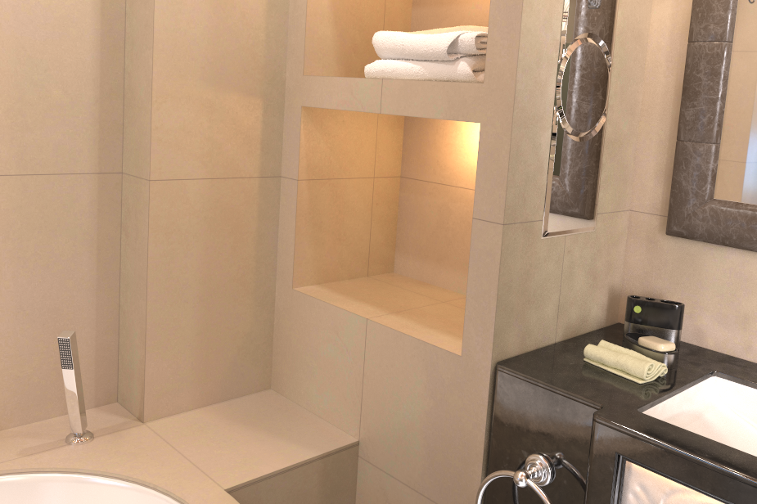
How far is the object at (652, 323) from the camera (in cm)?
164.0
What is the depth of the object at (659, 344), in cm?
153.1
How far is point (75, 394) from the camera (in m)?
1.603
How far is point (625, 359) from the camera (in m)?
1.460
